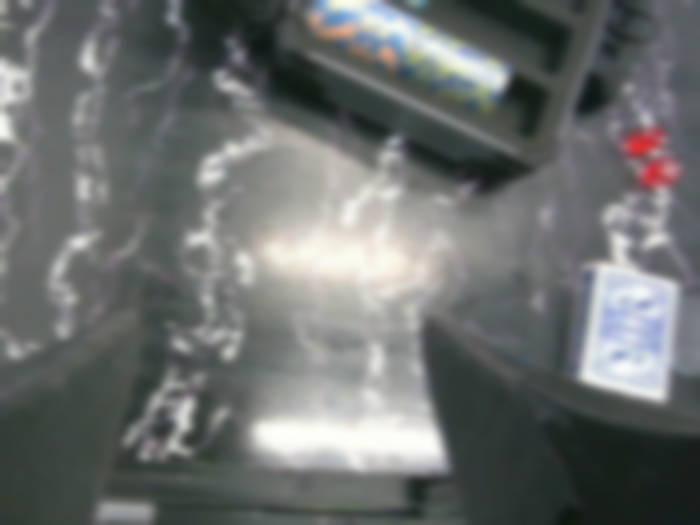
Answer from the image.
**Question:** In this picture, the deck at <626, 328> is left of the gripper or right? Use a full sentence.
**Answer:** With respect to the fingers, the deck at <626, 328> is located on the right.

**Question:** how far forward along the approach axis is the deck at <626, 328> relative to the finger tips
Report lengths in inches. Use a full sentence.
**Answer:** Projected onto the approach axis, the distance from the fingertips to the deck at <626, 328> comes to 4.1 in.

